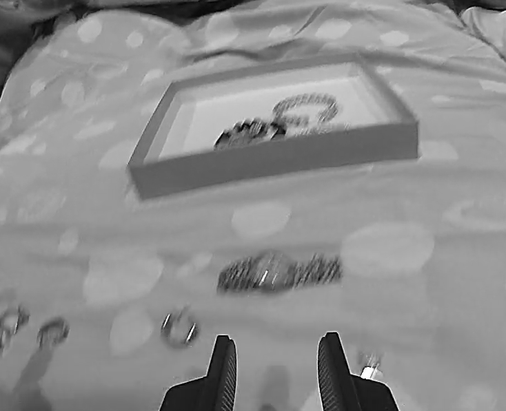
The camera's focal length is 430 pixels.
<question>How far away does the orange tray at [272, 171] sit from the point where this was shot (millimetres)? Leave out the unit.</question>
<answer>292</answer>
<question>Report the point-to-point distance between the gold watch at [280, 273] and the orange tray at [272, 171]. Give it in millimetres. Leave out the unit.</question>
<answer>100</answer>
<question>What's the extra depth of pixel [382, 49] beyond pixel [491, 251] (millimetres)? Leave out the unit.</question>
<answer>253</answer>
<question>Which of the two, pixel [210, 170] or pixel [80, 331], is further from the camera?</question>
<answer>pixel [210, 170]</answer>
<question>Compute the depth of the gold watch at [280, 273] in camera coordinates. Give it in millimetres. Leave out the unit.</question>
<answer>210</answer>
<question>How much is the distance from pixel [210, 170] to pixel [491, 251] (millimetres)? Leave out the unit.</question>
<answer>187</answer>
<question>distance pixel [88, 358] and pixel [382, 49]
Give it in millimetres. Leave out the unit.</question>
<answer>427</answer>
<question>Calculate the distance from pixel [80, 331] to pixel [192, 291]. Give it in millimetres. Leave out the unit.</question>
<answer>66</answer>
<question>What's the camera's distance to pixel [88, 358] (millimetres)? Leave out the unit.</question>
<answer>193</answer>
